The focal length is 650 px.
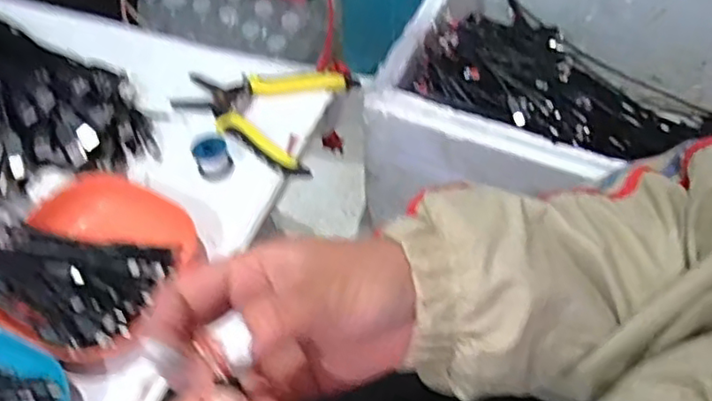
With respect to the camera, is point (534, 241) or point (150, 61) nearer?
point (534, 241)

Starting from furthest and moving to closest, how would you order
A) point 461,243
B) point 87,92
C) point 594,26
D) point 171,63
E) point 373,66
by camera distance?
point 373,66 > point 594,26 > point 171,63 > point 87,92 > point 461,243

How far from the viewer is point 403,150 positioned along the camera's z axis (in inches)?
25.74

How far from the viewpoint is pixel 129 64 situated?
24.88 inches

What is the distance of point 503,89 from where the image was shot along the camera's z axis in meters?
0.632

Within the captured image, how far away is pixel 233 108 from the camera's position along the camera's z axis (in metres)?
0.590

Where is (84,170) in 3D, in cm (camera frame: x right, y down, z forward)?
(-22.6, -2.5, 54.1)

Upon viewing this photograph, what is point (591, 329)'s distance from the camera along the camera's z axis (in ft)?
1.098

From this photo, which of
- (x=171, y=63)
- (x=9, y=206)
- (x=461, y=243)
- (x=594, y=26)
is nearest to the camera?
(x=461, y=243)

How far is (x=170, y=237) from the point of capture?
1.650 feet

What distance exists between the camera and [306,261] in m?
0.290

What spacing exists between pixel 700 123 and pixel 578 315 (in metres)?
0.591

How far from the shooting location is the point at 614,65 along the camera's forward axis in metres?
0.833

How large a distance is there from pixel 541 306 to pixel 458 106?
34.5 centimetres

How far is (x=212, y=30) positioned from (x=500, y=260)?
0.938 metres

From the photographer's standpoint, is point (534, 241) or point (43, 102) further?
point (43, 102)

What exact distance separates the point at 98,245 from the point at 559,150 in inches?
15.64

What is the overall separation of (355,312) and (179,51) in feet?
1.468

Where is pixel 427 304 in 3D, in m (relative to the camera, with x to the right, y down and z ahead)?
(0.033, 0.048, 0.299)

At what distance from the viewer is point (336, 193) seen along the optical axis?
3.708ft

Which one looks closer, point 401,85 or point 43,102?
point 43,102

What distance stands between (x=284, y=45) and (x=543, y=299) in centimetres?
85.0

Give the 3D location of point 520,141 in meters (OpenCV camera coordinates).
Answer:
(0.150, -0.053, 0.590)
